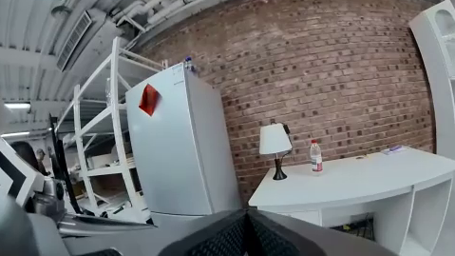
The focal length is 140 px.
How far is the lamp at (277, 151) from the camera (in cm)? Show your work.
Real span ~ 17.2 cm
Opposite edges: (259, 151), (288, 151)
Span in the image = 288 - 259 = 29 px
Depth = focal length * real span / span in the image = 140 * 17.2 / 29 = 83.0 cm
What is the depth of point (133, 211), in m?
0.962
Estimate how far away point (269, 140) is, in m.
0.854
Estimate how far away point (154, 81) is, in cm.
71.3
